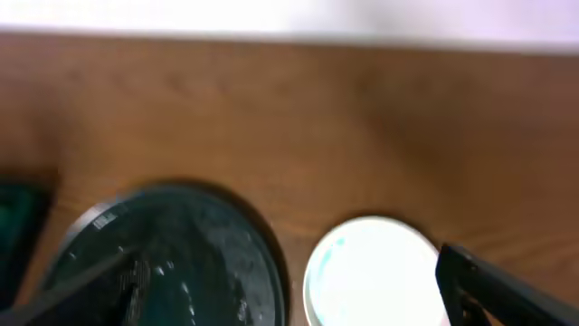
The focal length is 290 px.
Is the tray @ column 172, row 263 out past 30 inches from the camera? No.
is pixel column 170, row 139 more distant from the lens than pixel column 287, row 236 Yes.
Is pixel column 500, row 267 more remote from the camera than pixel column 366, row 103? No.
From this vantage point, how far off is the plates @ column 375, row 271? Round it. Answer in a sentence. From the lens, the plates @ column 375, row 271 is about 16 inches away.
